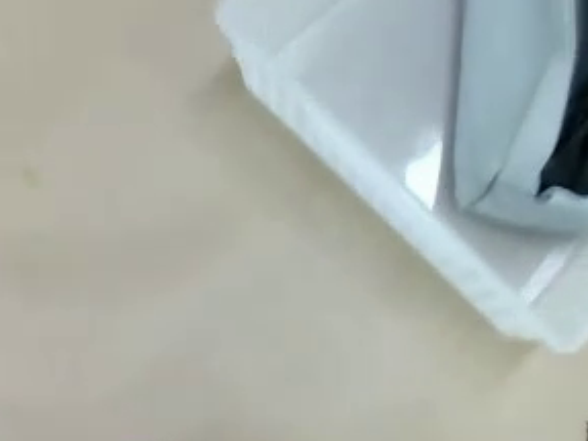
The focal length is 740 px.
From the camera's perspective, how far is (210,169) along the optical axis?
37.9cm

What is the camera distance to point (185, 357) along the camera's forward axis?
359 millimetres

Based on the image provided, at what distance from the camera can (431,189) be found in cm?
38.3

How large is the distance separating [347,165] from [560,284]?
0.419ft

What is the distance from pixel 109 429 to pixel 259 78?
185 millimetres

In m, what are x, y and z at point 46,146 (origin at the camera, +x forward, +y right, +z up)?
(0.375, -0.130, 0.039)

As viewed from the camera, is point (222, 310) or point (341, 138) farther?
point (222, 310)

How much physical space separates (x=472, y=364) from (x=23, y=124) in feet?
0.87

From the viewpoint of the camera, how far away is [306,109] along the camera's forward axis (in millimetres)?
312

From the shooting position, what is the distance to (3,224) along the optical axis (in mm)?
365

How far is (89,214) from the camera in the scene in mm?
370

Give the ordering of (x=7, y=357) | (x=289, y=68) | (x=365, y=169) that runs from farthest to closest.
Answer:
1. (x=289, y=68)
2. (x=7, y=357)
3. (x=365, y=169)

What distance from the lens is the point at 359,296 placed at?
14.61 inches

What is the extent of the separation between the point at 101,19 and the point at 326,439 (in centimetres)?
25.3

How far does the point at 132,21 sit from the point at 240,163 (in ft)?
0.33

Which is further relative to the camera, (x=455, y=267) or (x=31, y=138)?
(x=31, y=138)

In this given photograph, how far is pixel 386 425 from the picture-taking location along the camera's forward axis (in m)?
0.36

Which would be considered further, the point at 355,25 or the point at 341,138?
the point at 355,25

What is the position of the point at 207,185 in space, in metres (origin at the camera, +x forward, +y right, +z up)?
(0.377, -0.044, 0.018)

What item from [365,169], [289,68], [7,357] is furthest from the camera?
[289,68]

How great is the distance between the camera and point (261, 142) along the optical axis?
383 mm

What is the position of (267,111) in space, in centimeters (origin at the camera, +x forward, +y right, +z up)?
(38.7, -1.4, 5.7)

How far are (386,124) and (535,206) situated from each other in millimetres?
91
